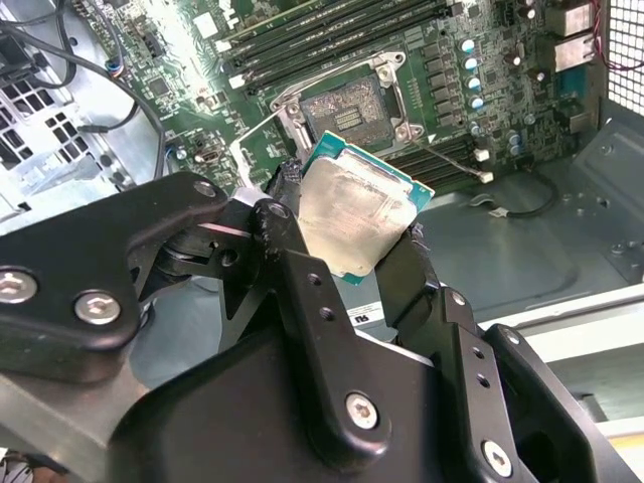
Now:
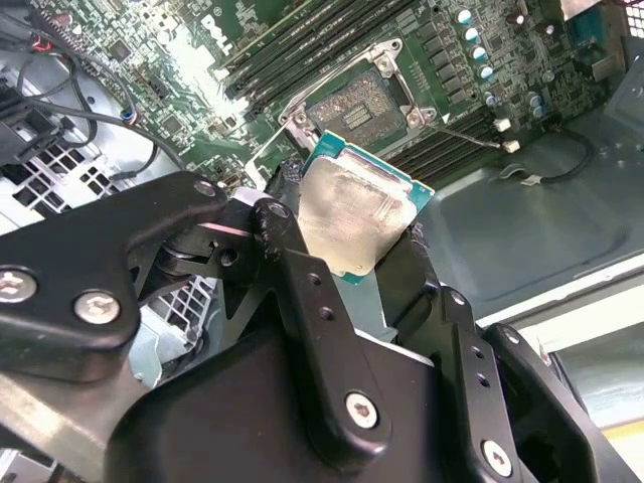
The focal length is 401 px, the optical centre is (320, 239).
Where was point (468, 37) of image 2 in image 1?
[467, 66]
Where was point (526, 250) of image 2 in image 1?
[486, 276]
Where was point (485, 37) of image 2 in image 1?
[482, 70]
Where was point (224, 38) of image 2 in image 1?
[232, 11]
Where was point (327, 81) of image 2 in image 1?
[327, 77]
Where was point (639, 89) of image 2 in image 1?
[608, 148]
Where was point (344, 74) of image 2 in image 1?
[344, 75]
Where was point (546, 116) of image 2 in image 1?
[521, 155]
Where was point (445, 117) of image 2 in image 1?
[430, 137]
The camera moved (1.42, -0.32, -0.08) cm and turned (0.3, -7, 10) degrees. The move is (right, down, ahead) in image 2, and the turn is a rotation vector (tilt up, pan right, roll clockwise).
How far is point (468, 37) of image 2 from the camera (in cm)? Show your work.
Match in image 1: (467, 66)
Lens distortion: small
With the camera's turn undone = (467, 66) rotated by (-0.3, 7, -10) degrees = (490, 32)
Parallax in x = 490 − 468 = 22 px
Pixels from centre = 490 − 320 = 170 px
Depth = (focal length × move right − pixels from centre × move ahead) ÷ parallax = (401 × 1.42 − 170 × (-0.08)) ÷ 22 = (569.42 − (-13.6)) ÷ 22 = 583.02 ÷ 22 = 26.5 cm
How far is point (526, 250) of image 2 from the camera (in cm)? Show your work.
Match in image 1: (486, 276)
Lens distortion: small
With the camera's turn undone = (486, 276) rotated by (-0.3, 7, -10) degrees = (551, 245)
Parallax in x = 551 − 526 = 25 px
Pixels from centre = 551 − 320 = 231 px
Depth = (focal length × move right − pixels from centre × move ahead) ÷ parallax = (401 × 1.42 − 231 × (-0.08)) ÷ 25 = (569.42 − (-18.48)) ÷ 25 = 587.9 ÷ 25 = 23.5 cm
